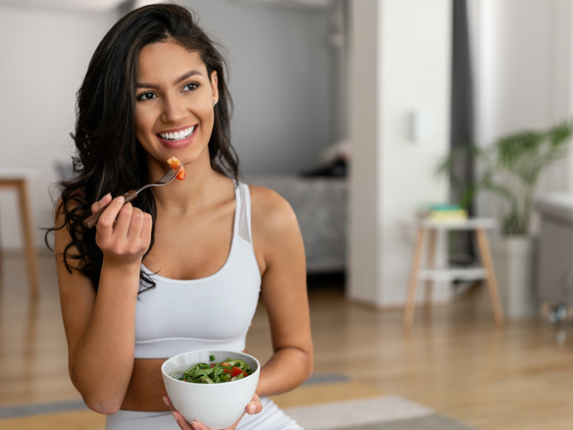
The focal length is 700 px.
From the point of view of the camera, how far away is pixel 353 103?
13.0 feet

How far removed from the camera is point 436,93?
12.8 ft

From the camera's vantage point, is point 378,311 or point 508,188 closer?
point 378,311

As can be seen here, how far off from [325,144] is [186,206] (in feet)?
20.9

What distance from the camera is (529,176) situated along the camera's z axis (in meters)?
3.68

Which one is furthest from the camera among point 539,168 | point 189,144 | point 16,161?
point 16,161

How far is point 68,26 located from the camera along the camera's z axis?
6.77 m

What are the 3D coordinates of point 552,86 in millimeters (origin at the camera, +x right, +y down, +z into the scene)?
(1753, -843, 4615)

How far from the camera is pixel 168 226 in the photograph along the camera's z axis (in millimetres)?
1114

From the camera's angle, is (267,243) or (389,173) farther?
(389,173)

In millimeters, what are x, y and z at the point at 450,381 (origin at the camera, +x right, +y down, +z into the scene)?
(581, 588, 2472)

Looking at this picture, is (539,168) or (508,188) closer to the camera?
(539,168)

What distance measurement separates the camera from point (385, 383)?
2448mm

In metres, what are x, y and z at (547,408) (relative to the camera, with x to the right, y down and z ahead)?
(0.81, 0.60, 2.18)

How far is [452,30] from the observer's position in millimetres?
4815

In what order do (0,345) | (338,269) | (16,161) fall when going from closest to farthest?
(0,345)
(338,269)
(16,161)

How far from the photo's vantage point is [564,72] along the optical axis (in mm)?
4502

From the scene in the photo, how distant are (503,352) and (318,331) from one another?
822 mm

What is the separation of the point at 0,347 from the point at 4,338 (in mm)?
165

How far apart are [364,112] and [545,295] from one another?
1353 millimetres

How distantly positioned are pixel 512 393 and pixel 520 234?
1.55m

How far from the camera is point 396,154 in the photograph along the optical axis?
12.5 ft

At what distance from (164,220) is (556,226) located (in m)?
2.69
